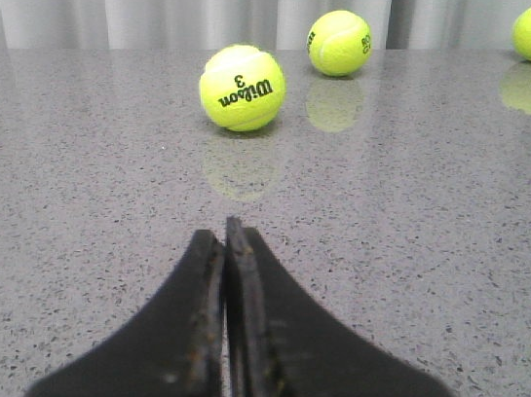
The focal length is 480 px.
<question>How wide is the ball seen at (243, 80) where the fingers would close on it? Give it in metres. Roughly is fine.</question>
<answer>0.06 m</answer>
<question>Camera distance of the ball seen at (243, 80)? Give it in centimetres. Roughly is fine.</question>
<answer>35 cm</answer>
